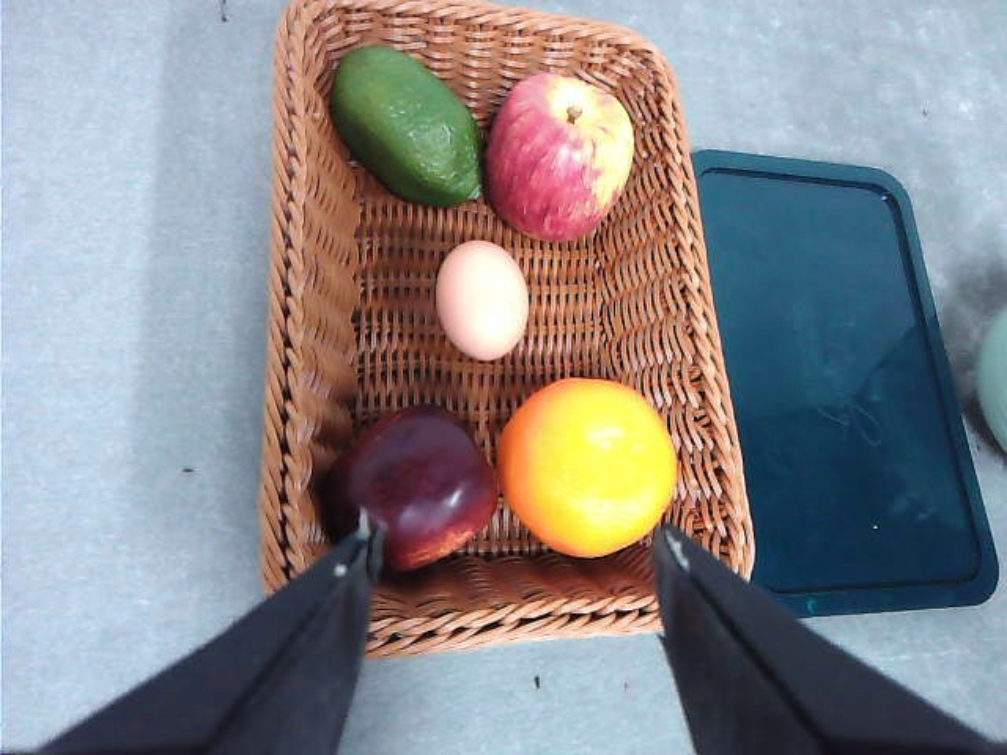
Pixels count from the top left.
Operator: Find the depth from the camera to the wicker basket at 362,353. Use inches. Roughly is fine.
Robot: Around 13 in.
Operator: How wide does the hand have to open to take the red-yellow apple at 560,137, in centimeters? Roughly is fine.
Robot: Somewhere near 7 cm.
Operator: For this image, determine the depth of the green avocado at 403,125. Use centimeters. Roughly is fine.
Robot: It's about 33 cm away.
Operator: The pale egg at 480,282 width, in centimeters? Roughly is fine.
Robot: The pale egg at 480,282: about 4 cm.
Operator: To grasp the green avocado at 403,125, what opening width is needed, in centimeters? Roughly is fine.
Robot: I'd say 5 cm.
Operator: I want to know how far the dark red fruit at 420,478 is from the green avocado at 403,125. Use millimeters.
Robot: It's about 165 mm.
